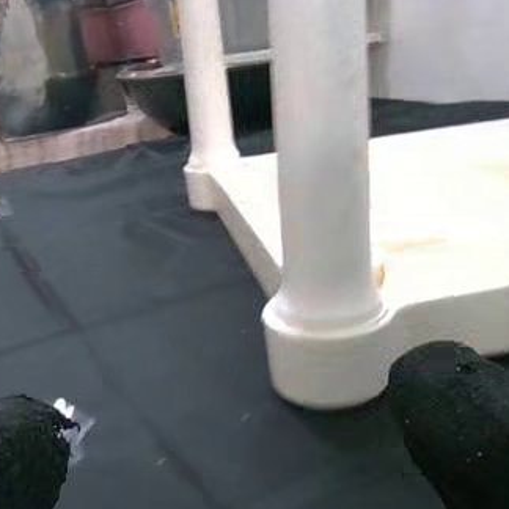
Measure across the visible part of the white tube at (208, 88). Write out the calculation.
Real size ≈ 3.4 cm
Opposite edges: (186, 90), (226, 88)
Size in the image = √((226 - 186)² + (90 - 88)²) = 40 px
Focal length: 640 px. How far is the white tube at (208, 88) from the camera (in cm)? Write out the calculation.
Distance = focal length × real size / size in the image = 640 × 3.4 / 40 = 54.4 cm
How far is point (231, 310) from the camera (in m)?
0.37
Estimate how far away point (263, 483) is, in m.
0.23
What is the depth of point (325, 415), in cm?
26.2
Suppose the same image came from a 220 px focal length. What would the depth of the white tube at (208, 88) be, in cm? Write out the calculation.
Distance = focal length × real size / size in the image = 220 × 3.4 / 40 = 18.7 cm
